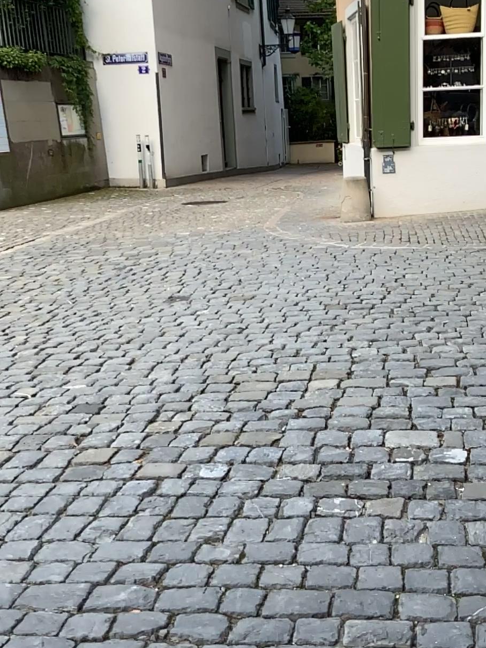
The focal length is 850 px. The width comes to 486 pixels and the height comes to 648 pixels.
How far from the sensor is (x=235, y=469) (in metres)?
3.19

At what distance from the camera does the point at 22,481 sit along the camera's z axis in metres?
3.27

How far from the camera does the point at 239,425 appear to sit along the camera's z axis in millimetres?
3602

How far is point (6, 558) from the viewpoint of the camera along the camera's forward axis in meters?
2.71

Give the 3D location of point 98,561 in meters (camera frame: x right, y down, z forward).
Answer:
(-0.43, 0.71, 2.63)

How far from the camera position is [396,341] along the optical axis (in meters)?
4.53

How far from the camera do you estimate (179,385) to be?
4.17 meters

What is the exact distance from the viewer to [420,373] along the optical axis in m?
4.01

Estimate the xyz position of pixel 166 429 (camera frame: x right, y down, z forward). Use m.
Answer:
(-0.32, 0.44, 3.64)

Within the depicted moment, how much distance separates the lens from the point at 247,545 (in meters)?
2.63

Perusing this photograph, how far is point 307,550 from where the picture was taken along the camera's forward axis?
2574 mm

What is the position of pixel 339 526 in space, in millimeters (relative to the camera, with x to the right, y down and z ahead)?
(304, 631, 2697)
